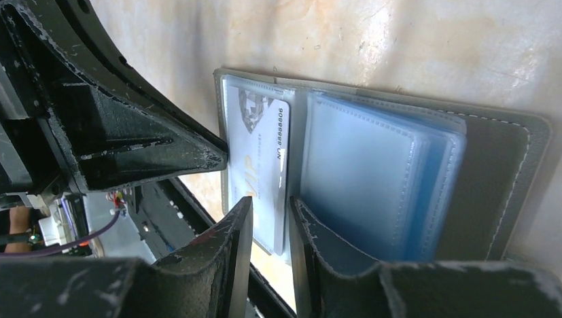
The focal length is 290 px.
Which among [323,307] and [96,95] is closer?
[323,307]

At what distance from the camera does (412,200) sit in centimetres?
9.7

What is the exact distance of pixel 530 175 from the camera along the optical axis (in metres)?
0.083

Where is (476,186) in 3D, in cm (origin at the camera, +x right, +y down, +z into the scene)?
(6.1, 0.9, 9.2)

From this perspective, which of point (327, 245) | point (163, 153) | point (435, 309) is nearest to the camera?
point (435, 309)

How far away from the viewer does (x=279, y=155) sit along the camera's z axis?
0.467 feet

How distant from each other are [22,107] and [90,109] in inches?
1.15

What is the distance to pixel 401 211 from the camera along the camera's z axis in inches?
3.93

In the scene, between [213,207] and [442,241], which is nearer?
[442,241]

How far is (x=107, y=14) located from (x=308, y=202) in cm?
32.3

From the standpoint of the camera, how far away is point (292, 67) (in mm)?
139

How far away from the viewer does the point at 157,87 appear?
25.9 cm

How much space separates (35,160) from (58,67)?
0.154 feet

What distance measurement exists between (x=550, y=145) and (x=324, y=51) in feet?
0.270

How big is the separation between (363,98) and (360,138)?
0.055 feet

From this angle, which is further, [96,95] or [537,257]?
[96,95]

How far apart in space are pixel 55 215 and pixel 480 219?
1390mm

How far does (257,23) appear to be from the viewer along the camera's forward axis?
0.492 feet

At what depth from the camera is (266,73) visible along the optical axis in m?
0.153

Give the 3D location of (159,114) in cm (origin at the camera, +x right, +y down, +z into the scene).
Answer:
(-6.5, -2.4, 15.7)

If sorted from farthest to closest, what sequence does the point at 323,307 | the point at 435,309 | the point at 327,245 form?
the point at 327,245, the point at 323,307, the point at 435,309

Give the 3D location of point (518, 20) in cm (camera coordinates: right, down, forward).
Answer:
(6.3, -3.7, 7.8)

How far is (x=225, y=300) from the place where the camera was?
0.077 meters
